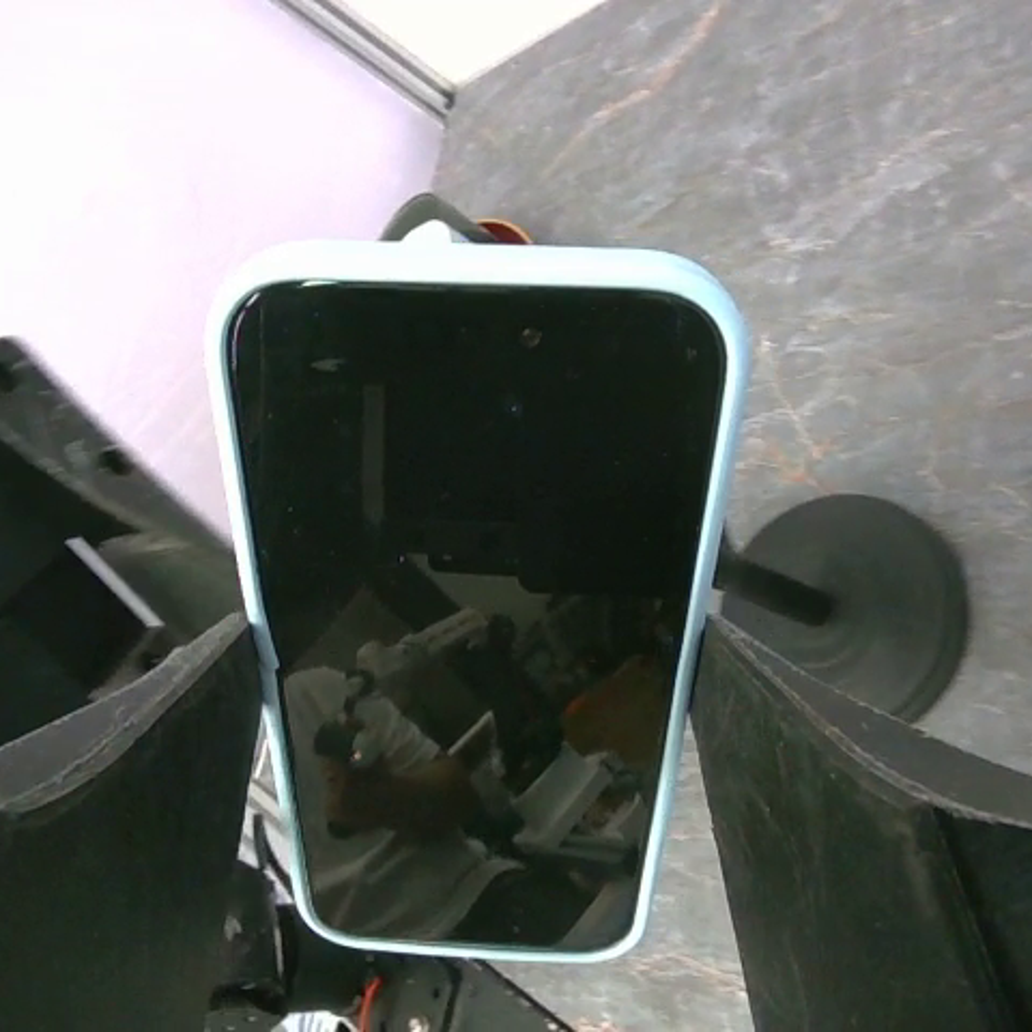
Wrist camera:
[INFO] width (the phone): 74 millimetres
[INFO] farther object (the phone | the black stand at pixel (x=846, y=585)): the black stand
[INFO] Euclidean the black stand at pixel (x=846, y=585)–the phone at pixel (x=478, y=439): 286 millimetres
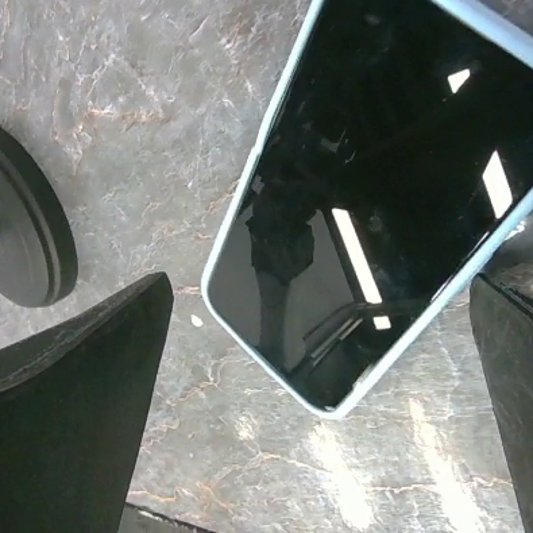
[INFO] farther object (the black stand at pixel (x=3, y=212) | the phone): the black stand
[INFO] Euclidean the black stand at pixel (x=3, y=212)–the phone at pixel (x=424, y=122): 237 millimetres
